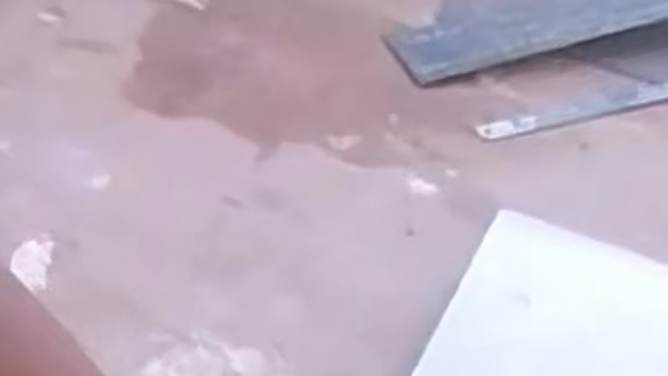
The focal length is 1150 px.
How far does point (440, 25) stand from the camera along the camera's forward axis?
0.71 metres

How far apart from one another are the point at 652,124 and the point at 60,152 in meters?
0.33

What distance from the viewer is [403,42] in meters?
0.69

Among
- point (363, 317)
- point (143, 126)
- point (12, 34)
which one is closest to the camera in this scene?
point (363, 317)

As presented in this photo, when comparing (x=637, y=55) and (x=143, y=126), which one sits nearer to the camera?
(x=143, y=126)

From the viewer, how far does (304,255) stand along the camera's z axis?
1.806 feet

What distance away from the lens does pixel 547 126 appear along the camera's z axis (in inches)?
25.31

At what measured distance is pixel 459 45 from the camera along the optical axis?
0.69 metres

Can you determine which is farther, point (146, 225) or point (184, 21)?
point (184, 21)

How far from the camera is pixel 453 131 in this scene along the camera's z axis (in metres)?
0.63

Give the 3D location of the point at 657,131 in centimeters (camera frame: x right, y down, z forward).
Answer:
(18.1, -3.1, 65.1)

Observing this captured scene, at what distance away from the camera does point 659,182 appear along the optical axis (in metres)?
0.63

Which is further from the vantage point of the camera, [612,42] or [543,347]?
[612,42]

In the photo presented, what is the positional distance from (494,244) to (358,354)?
84mm

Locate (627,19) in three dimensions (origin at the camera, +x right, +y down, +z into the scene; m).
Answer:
(0.178, -0.102, 0.707)

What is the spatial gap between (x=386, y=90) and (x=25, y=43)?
207mm

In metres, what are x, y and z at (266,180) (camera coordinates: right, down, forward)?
(-0.033, -0.004, 0.568)

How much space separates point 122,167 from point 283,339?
0.420ft

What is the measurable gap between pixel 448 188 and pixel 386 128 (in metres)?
0.05

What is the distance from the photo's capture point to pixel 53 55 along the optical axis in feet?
2.10

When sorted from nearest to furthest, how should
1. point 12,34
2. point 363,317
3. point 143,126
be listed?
point 363,317 < point 143,126 < point 12,34

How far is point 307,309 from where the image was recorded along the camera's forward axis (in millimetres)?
532

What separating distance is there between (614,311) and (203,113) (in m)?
0.24
